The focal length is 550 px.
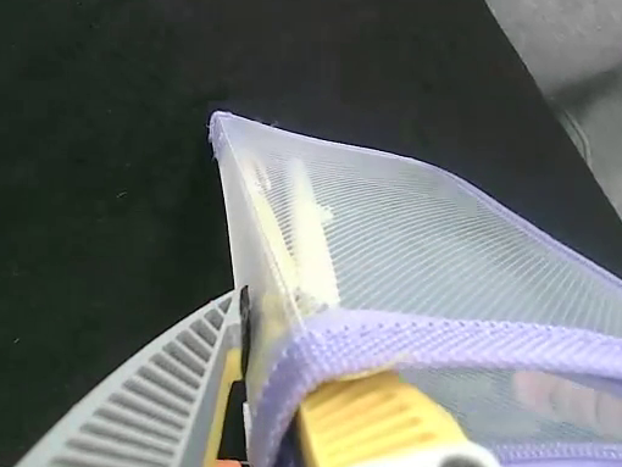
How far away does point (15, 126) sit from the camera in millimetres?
247

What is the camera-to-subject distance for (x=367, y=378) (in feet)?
0.34

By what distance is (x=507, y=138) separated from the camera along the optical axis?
396mm

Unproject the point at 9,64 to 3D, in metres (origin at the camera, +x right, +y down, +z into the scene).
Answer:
(-0.138, -0.078, 0.251)

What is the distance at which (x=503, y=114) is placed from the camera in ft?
1.31

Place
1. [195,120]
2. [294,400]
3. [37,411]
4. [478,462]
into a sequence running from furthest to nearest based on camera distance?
[195,120] > [37,411] > [294,400] > [478,462]

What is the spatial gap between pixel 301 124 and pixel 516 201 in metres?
0.17

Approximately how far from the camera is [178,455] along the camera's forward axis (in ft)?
0.28

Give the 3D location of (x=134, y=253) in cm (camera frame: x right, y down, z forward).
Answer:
(-8.3, 0.9, 26.1)

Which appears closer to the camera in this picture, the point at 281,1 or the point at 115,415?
the point at 115,415

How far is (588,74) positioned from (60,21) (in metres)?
0.56

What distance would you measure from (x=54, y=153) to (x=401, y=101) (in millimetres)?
213

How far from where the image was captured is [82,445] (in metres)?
0.08

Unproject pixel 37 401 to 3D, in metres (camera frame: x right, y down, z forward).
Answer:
(-0.112, 0.069, 0.230)

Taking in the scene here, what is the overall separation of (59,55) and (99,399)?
223 mm

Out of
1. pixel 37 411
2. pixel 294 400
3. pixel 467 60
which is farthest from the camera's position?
pixel 467 60

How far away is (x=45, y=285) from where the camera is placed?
24.0 cm

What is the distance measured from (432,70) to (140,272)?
9.46 inches

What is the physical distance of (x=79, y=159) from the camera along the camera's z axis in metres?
0.26

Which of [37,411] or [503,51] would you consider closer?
[37,411]

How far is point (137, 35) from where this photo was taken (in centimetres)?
28.5

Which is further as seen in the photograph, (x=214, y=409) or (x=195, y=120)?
(x=195, y=120)

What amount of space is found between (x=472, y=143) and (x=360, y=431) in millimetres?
321
